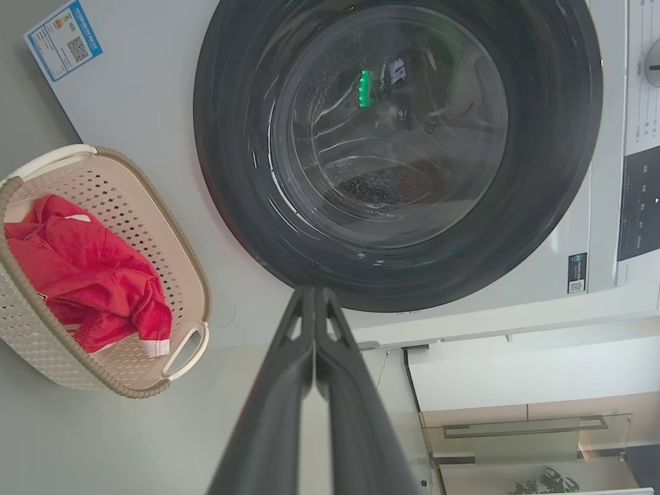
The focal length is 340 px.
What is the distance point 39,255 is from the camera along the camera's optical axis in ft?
1.074

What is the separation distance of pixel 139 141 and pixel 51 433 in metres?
0.391

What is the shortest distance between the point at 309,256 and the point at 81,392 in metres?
0.367

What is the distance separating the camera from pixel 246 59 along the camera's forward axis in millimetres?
332

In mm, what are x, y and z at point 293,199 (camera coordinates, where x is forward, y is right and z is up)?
(431, -46, 63)

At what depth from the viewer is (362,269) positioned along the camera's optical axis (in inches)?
17.21

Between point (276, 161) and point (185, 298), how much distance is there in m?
0.227

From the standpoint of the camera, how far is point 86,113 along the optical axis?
1.380ft

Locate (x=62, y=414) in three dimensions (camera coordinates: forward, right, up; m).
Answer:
(0.417, -0.347, -0.218)

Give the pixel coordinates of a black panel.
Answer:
(649,199)

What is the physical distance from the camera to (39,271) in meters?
0.323

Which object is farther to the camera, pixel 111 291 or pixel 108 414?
pixel 108 414

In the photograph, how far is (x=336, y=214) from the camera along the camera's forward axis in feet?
1.464

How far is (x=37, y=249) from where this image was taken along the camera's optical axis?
1.075ft

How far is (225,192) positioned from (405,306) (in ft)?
0.892

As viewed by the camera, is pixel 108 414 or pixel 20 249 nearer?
pixel 20 249

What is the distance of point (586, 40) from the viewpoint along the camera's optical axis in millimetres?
284
